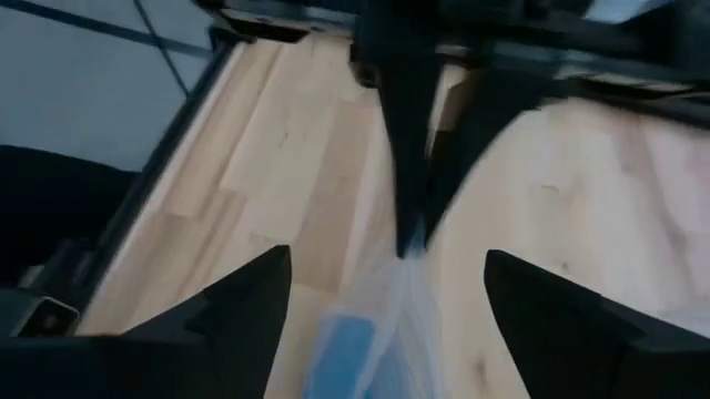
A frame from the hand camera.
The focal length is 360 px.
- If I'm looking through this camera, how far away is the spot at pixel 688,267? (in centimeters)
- About 38.0 cm.
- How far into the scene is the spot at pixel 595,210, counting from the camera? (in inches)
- It's roughly 15.7 in from the lens.
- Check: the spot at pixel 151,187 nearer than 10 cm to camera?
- No.
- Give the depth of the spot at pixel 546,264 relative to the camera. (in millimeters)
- Roughly 354 mm.
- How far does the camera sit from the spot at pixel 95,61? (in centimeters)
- The spot at pixel 95,61 sits about 143.7 cm away.
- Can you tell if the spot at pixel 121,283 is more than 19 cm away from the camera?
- Yes.
